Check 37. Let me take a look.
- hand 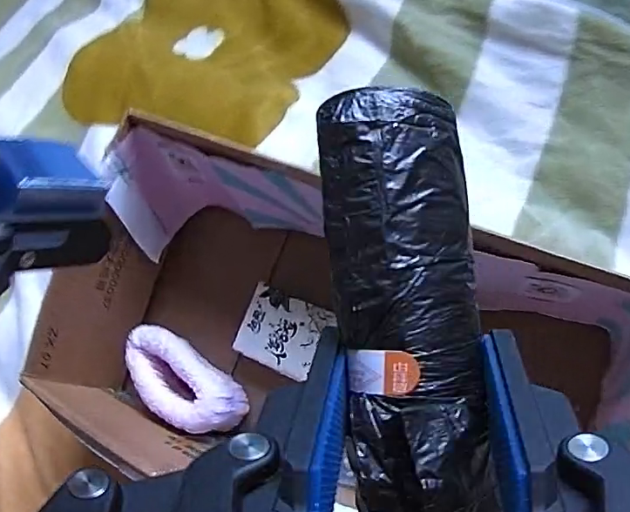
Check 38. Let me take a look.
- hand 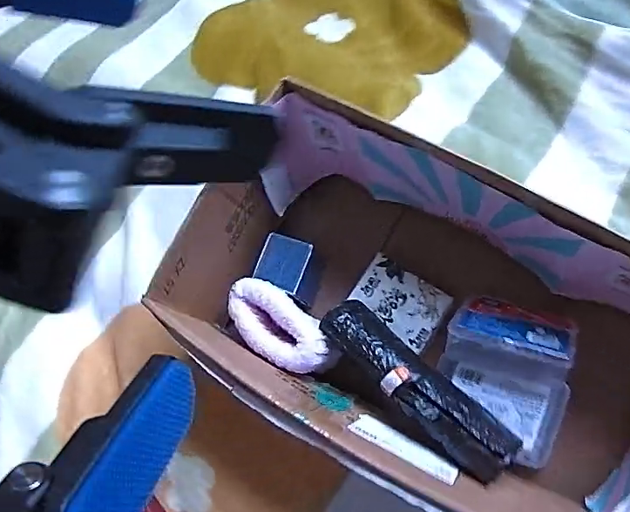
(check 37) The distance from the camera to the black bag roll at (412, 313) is 4 in.
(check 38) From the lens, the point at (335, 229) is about 15 in away.
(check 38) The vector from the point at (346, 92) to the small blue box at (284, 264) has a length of 6 in.
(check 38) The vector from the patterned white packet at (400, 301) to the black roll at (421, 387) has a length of 3 in.
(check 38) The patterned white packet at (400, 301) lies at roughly 14 in from the camera.
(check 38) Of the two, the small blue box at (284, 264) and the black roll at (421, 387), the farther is the small blue box.
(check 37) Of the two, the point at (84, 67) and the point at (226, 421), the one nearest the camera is the point at (226, 421).
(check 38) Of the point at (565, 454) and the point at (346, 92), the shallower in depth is the point at (565, 454).
